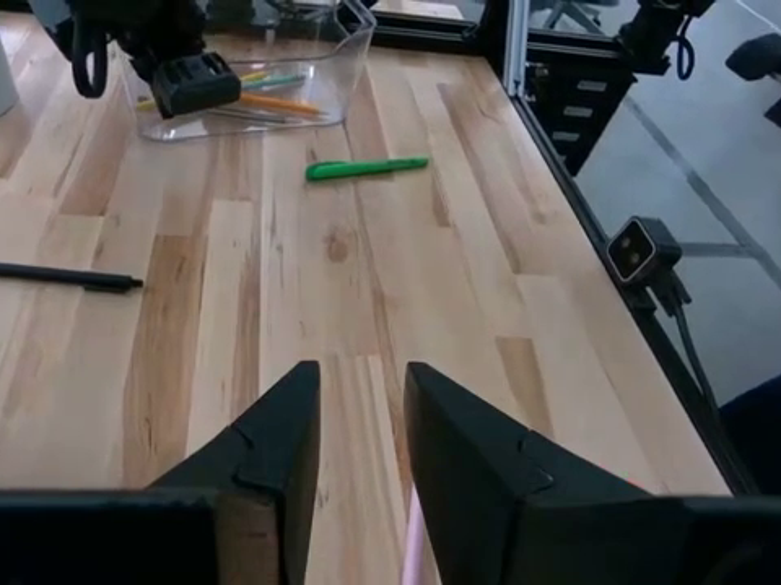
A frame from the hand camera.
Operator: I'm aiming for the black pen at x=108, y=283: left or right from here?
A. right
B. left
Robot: B
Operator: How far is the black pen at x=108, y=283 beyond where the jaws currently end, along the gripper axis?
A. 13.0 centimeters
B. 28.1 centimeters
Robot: B
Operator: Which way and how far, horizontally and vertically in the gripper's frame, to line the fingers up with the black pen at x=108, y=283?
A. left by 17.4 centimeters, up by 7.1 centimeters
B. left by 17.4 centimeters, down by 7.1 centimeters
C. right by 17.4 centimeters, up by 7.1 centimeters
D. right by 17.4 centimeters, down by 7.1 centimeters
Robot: B
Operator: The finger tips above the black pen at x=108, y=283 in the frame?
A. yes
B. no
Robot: B
